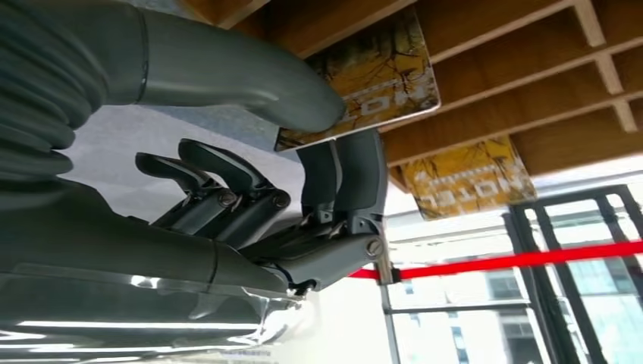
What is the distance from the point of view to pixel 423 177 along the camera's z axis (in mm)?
122

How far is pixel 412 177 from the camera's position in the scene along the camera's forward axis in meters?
0.124

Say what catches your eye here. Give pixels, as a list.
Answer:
- card (371,85)
